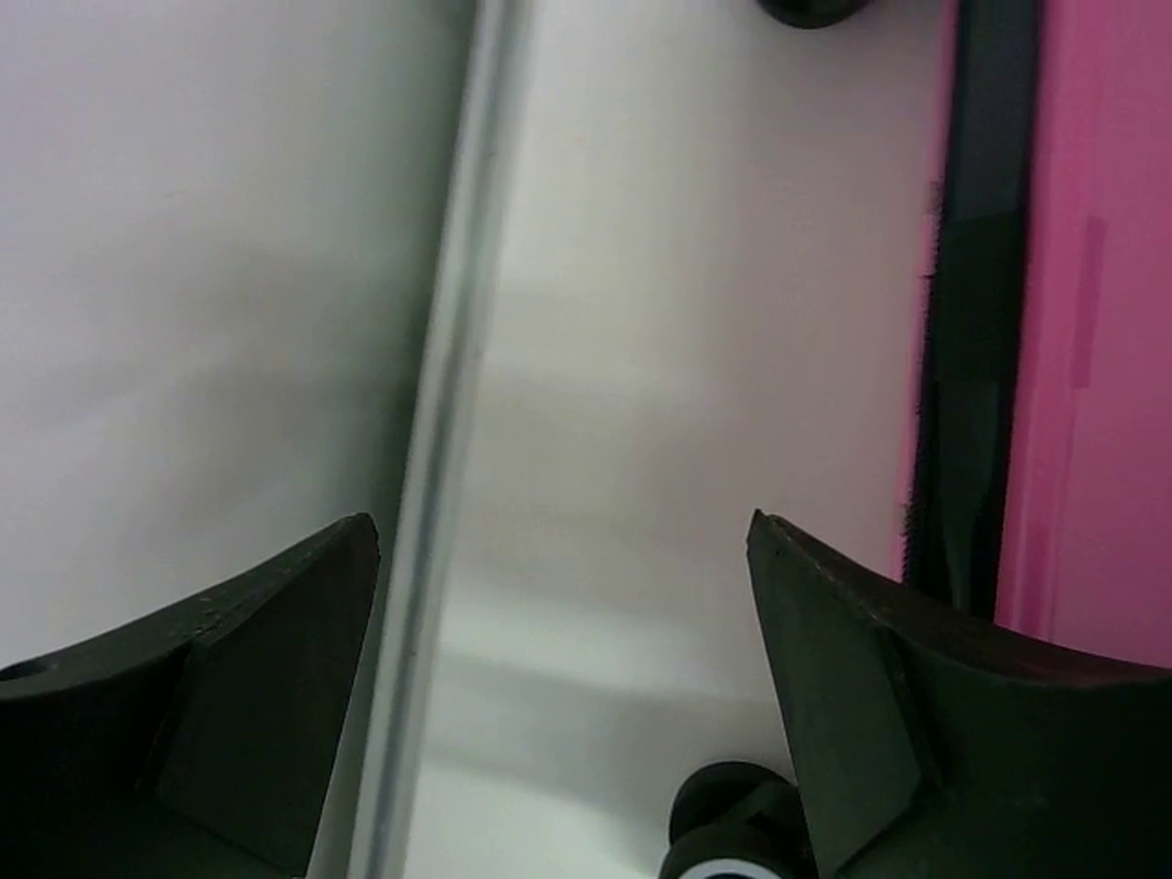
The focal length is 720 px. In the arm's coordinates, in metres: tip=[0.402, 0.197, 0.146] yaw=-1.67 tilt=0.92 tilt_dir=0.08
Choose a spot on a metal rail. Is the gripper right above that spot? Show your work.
Metal rail: pixel (442, 460)
Going straight down, the gripper lands at: (651, 497)
Gap right in the image ≈ -0.090 m
Gap up in the image ≈ 0.015 m
Image right, in the arm's axes = (cos(yaw), sin(yaw)) = (cos(-1.67), sin(-1.67)) = (-0.099, -0.995)
Image up, in the arm's axes = (-sin(yaw), cos(yaw)) = (0.995, -0.099)
Move = gap right × image right + gap up × image up = -0.090 × (-0.099, -0.995) + 0.015 × (0.995, -0.099) = (0.024, 0.088) m
Target = tip + move = (0.402, 0.197) + (0.024, 0.088) = (0.426, 0.285) m
Length of the move = √(0.024² + 0.088²) = 0.091 m
Lined up (within 0.02 m)? 0.091 ≥ 0.02, so no
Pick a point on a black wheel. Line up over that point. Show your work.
Black wheel: pixel (733, 834)
Going straight down, the gripper lands at: (651, 497)
Gap right in the image ≈ 0.030 m
Gap up in the image ≈ -0.115 m
Image right, in the arm's axes = (cos(yaw), sin(yaw)) = (cos(-1.67), sin(-1.67)) = (-0.099, -0.995)
Image up, in the arm's axes = (-sin(yaw), cos(yaw)) = (0.995, -0.099)
Move = gap right × image right + gap up × image up = 0.030 × (-0.099, -0.995) + (-0.115) × (0.995, -0.099) = (-0.117, -0.018) m
Target = tip + move = (0.402, 0.197) + (-0.117, -0.018) = (0.285, 0.179) m
Length of the move = √((-0.117)² + (-0.018)²) = 0.118 m
Lined up before moving (within 0.02 m)? 0.118 ≥ 0.02, so no
